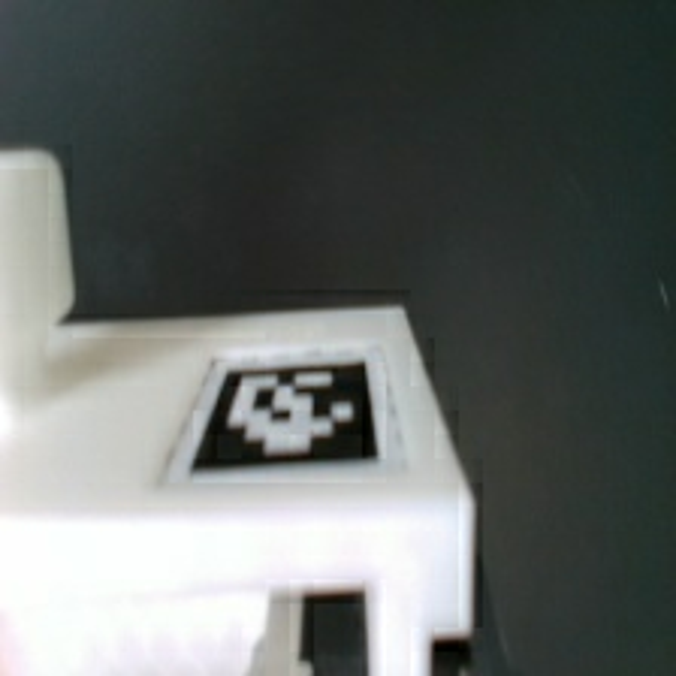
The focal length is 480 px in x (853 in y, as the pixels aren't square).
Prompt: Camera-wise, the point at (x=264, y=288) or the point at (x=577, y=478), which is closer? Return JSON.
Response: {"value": "point at (x=264, y=288)"}

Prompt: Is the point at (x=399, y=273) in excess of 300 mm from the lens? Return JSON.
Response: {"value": false}

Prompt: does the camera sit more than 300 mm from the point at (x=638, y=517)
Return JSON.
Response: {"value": false}

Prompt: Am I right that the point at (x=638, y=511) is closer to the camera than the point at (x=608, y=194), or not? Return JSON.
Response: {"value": false}

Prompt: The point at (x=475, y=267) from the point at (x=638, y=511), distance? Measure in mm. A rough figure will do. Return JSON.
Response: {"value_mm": 84}

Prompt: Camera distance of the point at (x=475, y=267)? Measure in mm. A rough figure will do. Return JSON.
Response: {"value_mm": 145}

